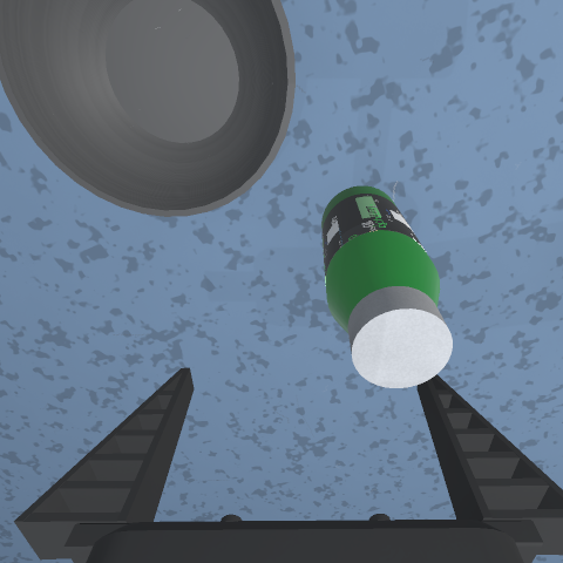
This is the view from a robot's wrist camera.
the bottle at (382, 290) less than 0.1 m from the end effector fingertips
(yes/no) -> yes
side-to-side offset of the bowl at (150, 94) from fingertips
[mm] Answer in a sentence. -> To be in line with the bowl at (150, 94), the fingertips should slide 71 mm to the left.
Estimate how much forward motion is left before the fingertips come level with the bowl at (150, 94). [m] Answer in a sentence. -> Projected onto the approach axis, the distance from the fingertips to the bowl at (150, 94) comes to 0.084 m.
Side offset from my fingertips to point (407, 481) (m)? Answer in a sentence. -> Centering the tool tip on point (407, 481) calls for a sideways translation of 0.083 m to the right.
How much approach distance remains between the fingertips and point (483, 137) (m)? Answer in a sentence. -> Counting only the direction the gripper points, point (483, 137) is ahead of the jaw tips by 0.086 m.
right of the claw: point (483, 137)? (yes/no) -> yes
